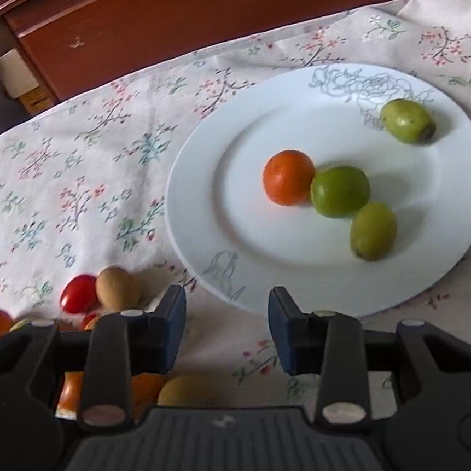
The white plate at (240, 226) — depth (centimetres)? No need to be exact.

24 centimetres

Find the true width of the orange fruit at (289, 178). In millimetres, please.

30 millimetres

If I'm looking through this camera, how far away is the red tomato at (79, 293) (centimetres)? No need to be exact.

24 centimetres

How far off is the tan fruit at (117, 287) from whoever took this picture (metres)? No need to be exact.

0.23 metres

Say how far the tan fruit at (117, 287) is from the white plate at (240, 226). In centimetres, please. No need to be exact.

8 centimetres

